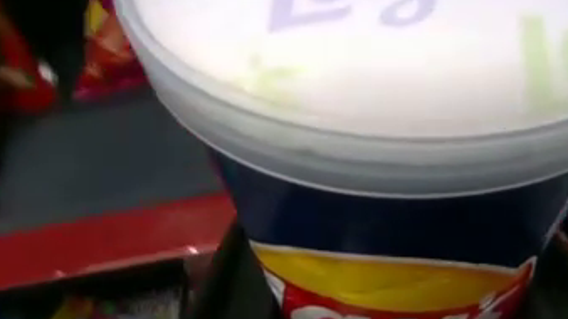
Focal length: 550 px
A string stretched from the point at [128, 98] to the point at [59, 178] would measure 4 in.
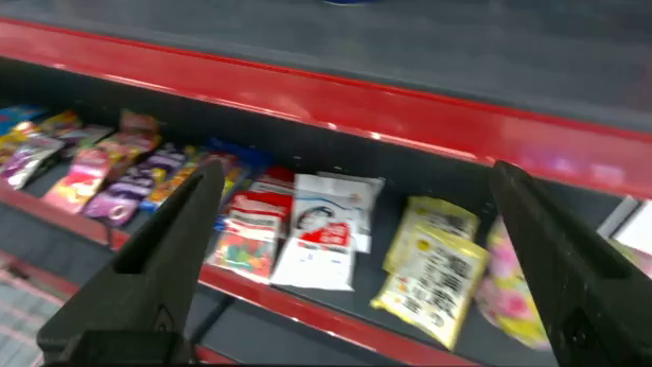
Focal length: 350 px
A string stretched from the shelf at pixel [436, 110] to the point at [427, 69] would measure 2 in.
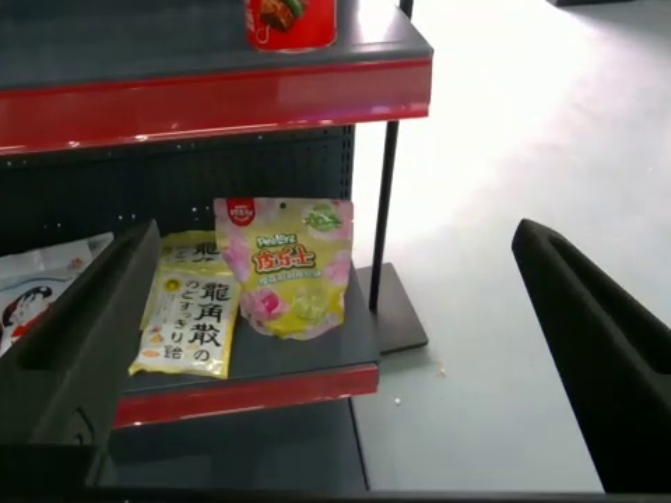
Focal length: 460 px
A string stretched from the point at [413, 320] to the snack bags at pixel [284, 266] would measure 30 in.
